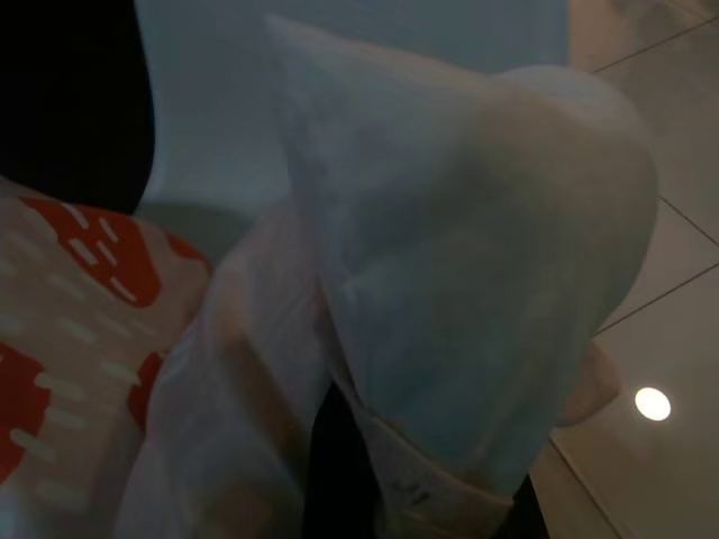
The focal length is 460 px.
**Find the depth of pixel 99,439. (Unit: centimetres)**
15.3 cm

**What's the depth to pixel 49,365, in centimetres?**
16.2 cm

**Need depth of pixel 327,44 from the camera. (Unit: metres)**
0.083 m

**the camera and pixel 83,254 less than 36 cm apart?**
Yes

